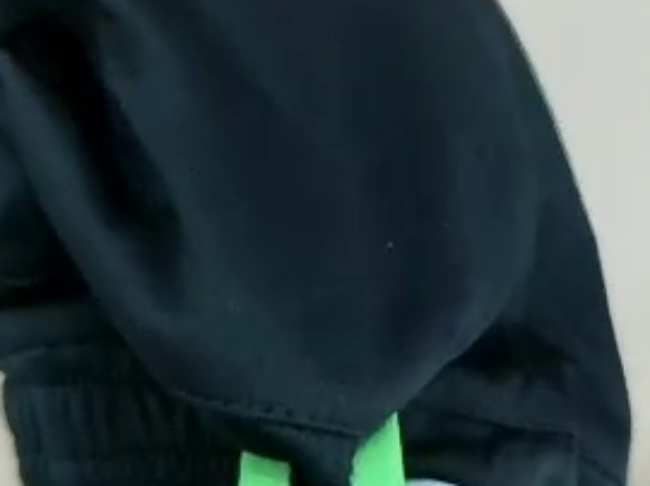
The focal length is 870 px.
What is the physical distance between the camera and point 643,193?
0.377 m

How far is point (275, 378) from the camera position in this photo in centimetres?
12.6

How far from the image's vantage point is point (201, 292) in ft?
0.422

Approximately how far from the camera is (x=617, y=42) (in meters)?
0.351

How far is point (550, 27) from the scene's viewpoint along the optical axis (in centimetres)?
34.1

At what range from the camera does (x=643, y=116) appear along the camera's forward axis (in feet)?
1.194

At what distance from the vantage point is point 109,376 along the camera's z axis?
0.141 m

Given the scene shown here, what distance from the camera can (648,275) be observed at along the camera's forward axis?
39.2 cm
